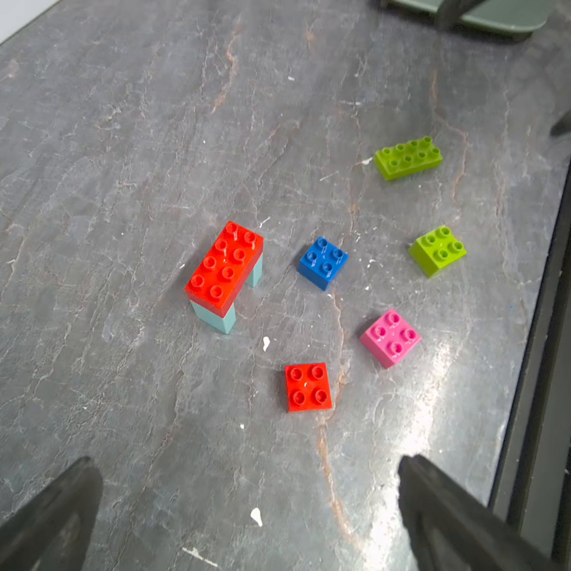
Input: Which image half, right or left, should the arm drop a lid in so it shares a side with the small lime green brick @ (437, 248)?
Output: Right.
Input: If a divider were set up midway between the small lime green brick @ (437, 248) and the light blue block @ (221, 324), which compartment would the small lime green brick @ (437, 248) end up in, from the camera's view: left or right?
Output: Right.
